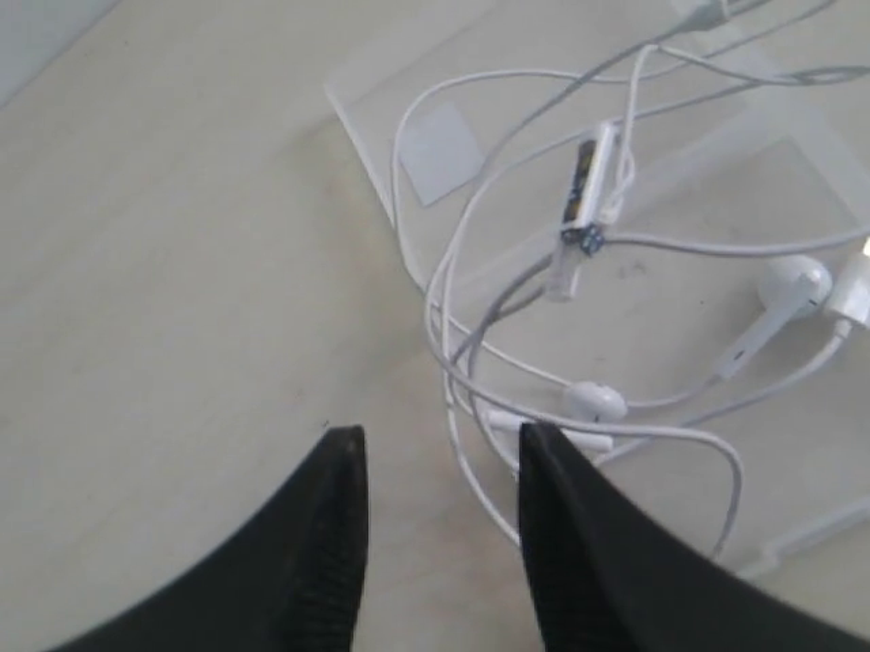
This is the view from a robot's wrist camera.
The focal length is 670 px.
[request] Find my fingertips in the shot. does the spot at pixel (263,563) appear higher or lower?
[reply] lower
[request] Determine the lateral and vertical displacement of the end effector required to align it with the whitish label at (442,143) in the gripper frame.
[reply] right: 0.1 inches and up: 1.6 inches
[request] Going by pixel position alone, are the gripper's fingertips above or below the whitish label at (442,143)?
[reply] below
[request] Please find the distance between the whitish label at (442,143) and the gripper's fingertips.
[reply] 5.4 inches
